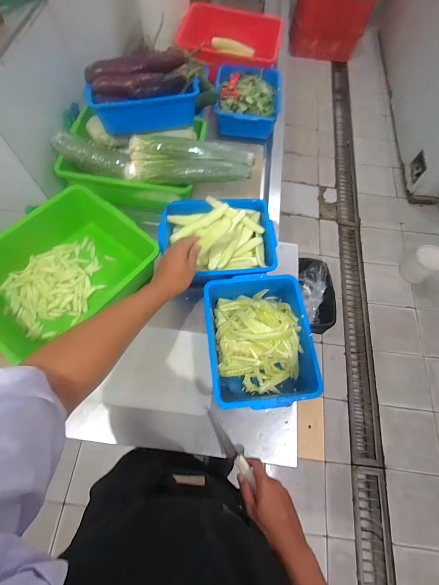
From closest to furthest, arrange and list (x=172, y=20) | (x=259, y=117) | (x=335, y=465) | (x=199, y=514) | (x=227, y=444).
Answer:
(x=199, y=514) → (x=227, y=444) → (x=259, y=117) → (x=172, y=20) → (x=335, y=465)

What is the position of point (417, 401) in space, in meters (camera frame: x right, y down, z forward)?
(1.094, 0.605, 1.552)

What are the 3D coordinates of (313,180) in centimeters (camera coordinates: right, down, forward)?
(70.8, -84.2, 210.9)

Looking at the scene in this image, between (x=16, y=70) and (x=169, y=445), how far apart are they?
0.949 meters

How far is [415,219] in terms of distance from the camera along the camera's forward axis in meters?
2.094

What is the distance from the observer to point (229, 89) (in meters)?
1.036

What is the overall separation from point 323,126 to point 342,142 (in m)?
0.217

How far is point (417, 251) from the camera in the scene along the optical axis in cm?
172.9

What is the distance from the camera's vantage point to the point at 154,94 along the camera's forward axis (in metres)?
0.756

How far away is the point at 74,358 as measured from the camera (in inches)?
15.00

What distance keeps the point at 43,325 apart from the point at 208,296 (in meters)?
0.420

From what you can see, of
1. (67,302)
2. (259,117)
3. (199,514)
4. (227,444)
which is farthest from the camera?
(259,117)

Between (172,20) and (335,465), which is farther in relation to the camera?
(335,465)

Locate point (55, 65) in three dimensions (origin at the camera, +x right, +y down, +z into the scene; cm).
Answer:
(-45.6, -63.1, 78.0)

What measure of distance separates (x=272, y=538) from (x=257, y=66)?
137.4cm

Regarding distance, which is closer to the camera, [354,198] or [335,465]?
[335,465]

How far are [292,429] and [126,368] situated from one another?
42.5cm

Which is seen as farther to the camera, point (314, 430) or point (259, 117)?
point (314, 430)

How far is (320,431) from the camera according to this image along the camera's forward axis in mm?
1461

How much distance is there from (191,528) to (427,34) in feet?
9.219

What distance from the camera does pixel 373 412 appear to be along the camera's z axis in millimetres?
1528

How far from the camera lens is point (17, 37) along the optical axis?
0.664 m

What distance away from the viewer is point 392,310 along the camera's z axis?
5.769 feet
